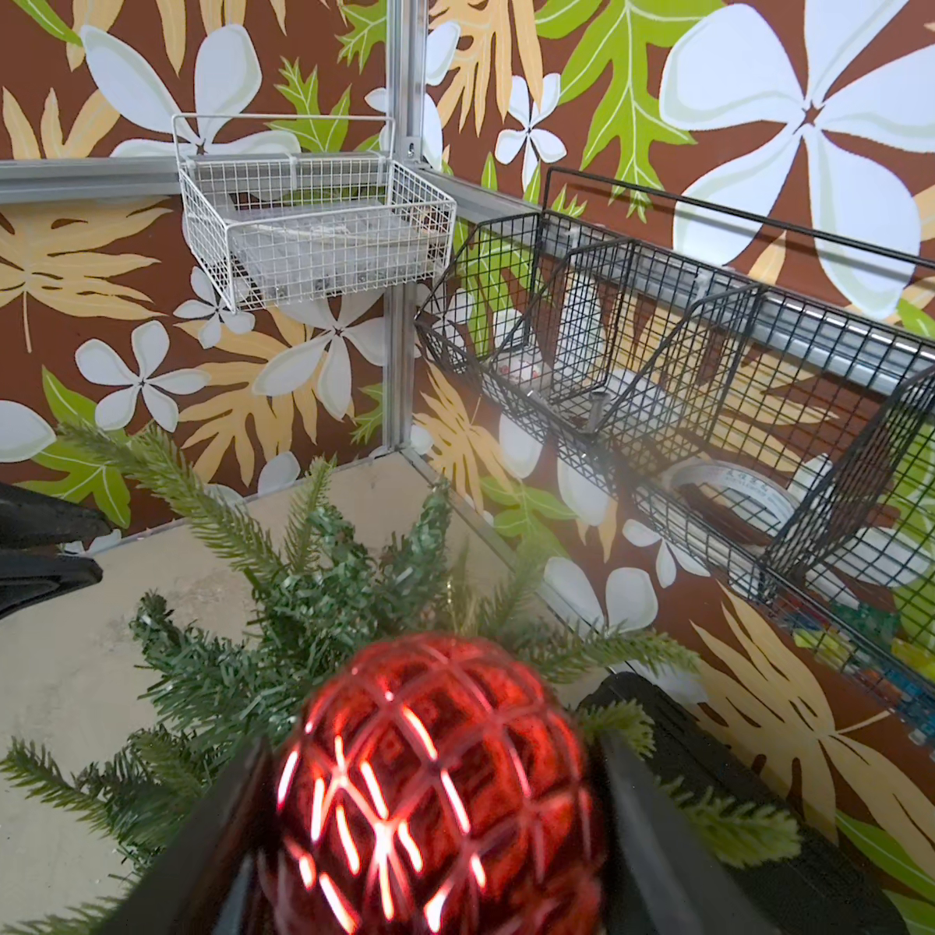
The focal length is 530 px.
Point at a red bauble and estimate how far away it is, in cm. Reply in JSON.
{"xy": [441, 823], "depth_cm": 6.6}
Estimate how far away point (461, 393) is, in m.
0.758
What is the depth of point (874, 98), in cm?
30.4
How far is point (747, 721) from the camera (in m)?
0.502
